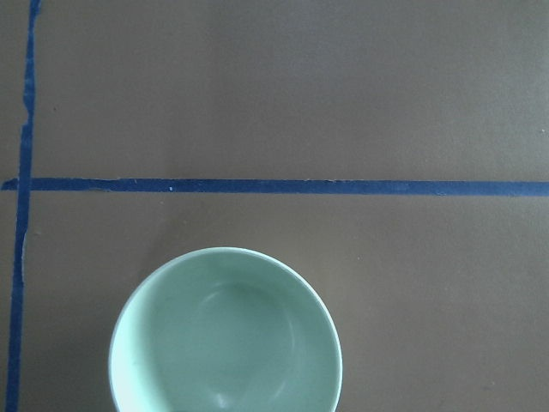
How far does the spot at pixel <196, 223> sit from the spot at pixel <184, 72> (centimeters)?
11.5

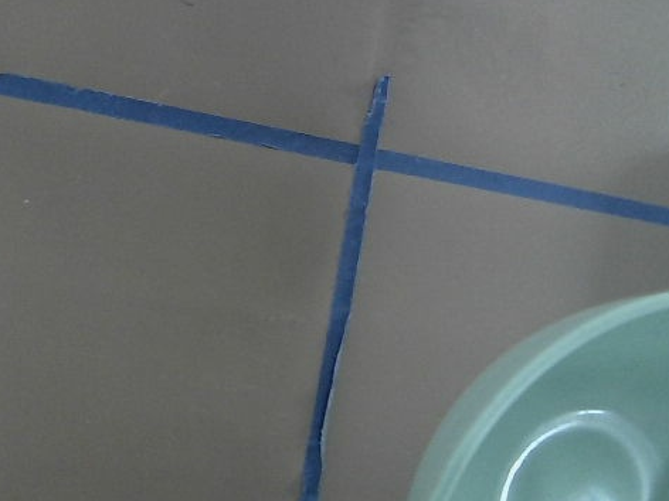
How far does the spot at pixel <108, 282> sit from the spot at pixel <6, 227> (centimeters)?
4.8

